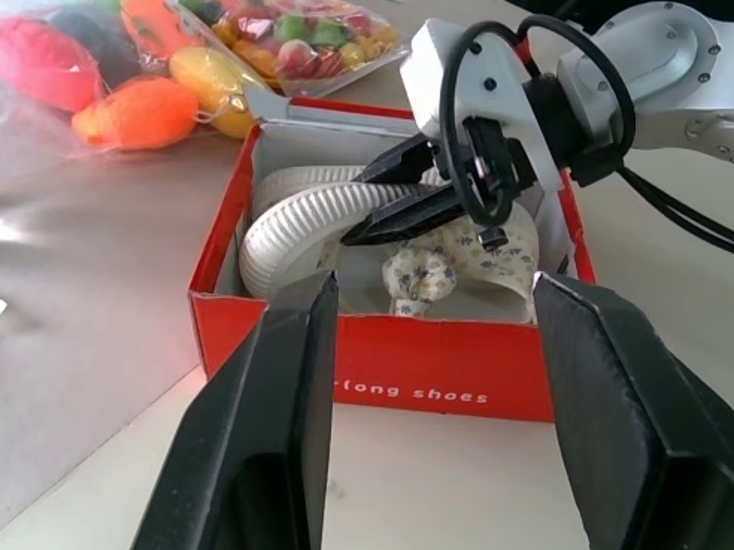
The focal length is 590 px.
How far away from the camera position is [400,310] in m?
0.28

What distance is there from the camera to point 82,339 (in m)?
0.31

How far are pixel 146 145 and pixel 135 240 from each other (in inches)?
3.07

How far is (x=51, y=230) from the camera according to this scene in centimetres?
35.5

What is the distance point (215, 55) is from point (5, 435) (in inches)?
11.32

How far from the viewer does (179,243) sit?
361mm

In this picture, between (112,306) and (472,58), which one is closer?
(472,58)

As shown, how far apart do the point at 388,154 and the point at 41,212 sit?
0.23 metres

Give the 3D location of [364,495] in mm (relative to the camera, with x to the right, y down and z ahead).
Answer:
(-1, 100, 266)

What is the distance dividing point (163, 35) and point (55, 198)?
0.484 feet

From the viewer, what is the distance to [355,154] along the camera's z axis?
34.3 centimetres

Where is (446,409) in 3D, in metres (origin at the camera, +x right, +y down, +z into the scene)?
(0.039, 0.066, 0.289)

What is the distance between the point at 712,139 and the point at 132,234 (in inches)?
12.61

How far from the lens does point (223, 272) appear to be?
282 millimetres

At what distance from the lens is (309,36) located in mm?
490

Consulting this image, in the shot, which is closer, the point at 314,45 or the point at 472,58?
the point at 472,58

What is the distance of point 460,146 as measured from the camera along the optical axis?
9.04 inches

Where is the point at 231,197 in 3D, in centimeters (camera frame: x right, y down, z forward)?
(-6.8, -3.9, 29.9)

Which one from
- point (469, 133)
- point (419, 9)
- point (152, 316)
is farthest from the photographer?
point (419, 9)

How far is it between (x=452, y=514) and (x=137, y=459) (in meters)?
0.15

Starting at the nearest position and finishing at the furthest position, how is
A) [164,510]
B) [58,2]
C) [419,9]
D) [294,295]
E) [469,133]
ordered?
[164,510] < [294,295] < [469,133] < [58,2] < [419,9]

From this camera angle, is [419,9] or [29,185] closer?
[29,185]

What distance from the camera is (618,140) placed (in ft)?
0.87
